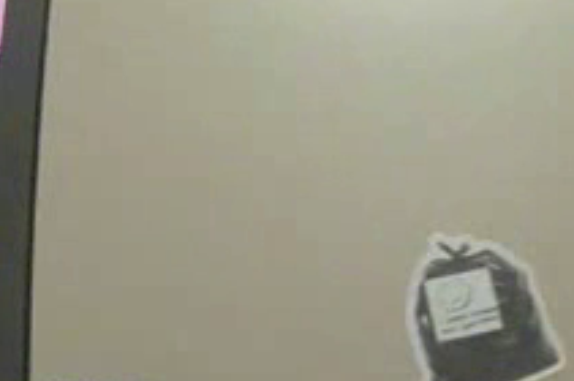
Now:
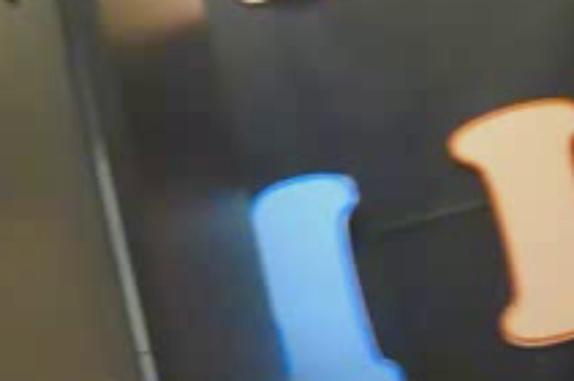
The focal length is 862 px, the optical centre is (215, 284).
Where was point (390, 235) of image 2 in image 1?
out of view
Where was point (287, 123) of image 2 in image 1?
out of view
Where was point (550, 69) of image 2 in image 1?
out of view
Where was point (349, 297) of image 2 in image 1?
out of view
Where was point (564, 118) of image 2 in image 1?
out of view
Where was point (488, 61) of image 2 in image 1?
out of view
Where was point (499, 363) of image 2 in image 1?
out of view
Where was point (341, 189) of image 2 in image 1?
out of view
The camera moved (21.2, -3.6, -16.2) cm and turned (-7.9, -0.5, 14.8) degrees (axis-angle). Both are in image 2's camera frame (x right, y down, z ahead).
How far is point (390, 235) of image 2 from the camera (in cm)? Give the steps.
Match in image 1: out of view, so can't triangulate
Depth ≈ 86.8 cm
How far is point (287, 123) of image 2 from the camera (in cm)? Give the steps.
Match in image 1: out of view, so can't triangulate
Depth ≈ 88.7 cm
